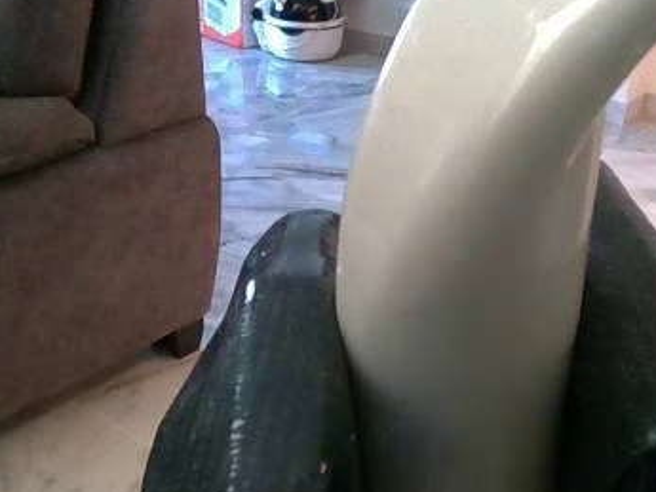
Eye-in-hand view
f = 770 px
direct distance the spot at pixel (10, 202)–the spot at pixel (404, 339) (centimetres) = 97.2
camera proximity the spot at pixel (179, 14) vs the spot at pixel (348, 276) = spot at pixel (348, 276)
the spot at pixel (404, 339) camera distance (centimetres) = 6.2
